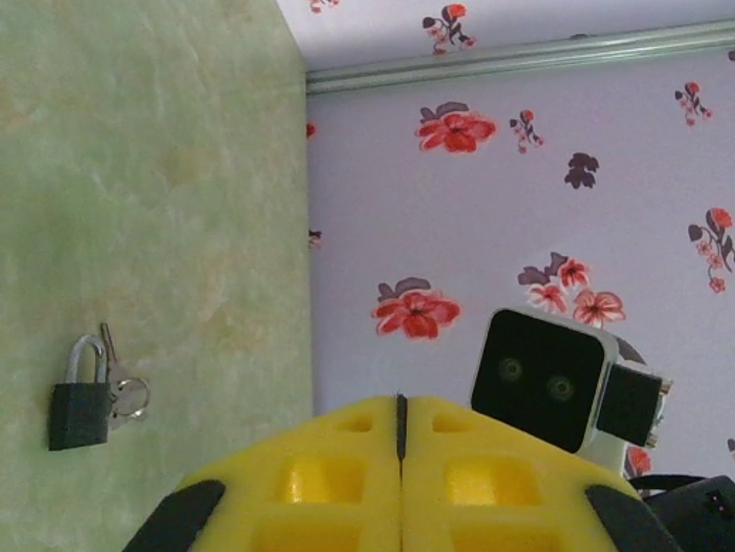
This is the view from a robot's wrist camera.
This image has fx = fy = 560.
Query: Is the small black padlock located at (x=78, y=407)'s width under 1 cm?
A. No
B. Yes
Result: A. No
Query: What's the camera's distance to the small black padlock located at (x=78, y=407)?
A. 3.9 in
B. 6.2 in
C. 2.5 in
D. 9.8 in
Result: D. 9.8 in
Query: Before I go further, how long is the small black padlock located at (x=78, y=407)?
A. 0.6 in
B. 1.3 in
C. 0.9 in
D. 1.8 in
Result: D. 1.8 in
